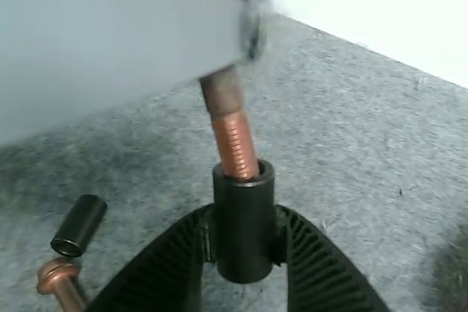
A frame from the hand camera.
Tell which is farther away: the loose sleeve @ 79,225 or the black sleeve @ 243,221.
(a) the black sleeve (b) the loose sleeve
b
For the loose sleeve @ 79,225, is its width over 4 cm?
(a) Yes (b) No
b
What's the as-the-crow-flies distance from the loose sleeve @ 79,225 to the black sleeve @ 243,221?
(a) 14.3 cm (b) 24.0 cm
a
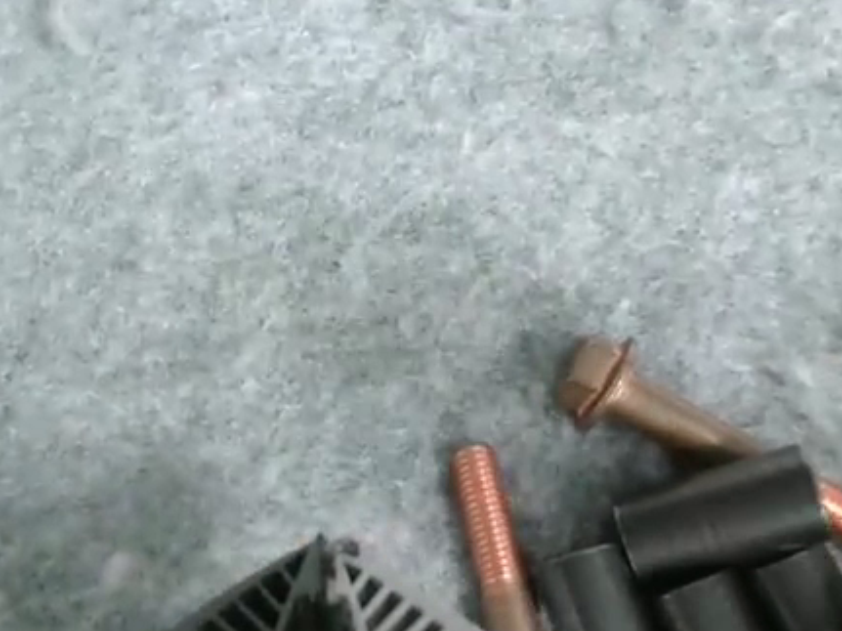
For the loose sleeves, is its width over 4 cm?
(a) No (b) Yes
a
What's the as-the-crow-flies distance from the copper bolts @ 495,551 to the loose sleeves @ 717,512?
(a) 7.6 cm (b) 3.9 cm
b
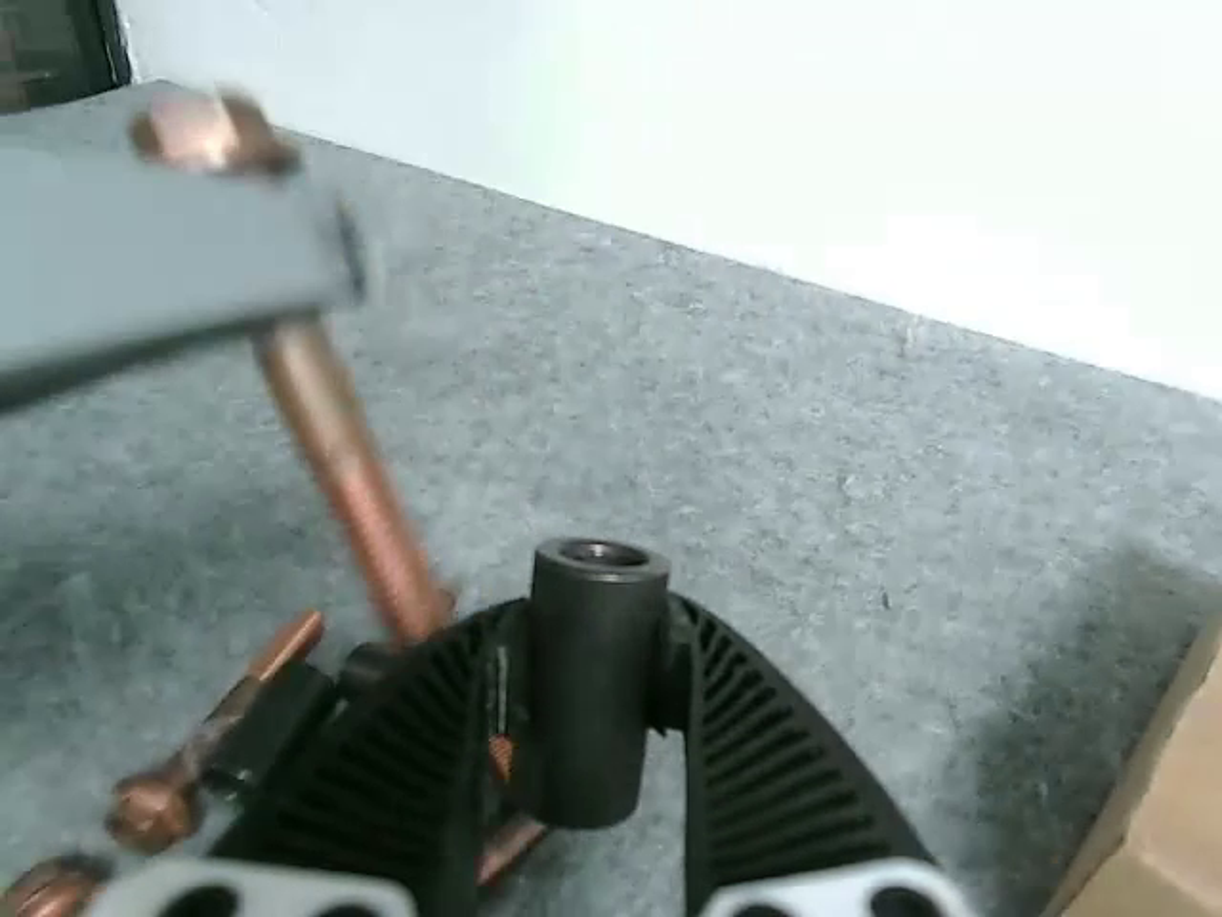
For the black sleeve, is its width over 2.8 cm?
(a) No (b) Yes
a
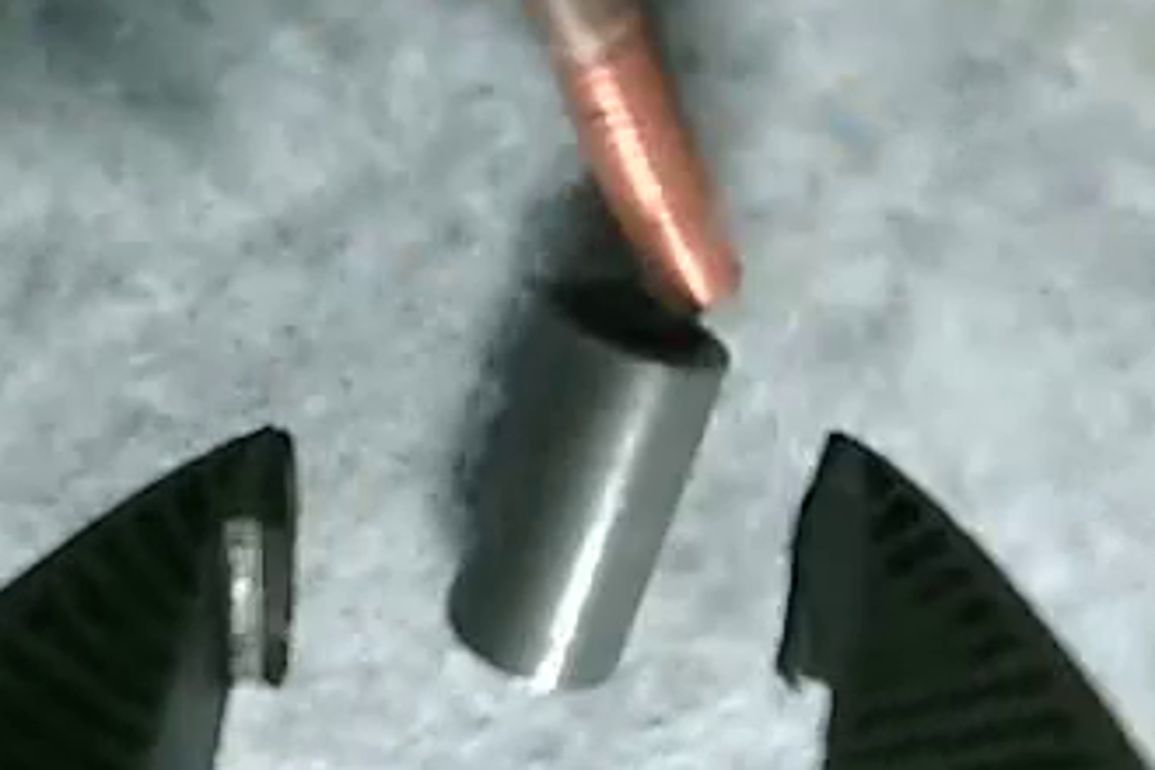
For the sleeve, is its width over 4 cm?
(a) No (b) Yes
a
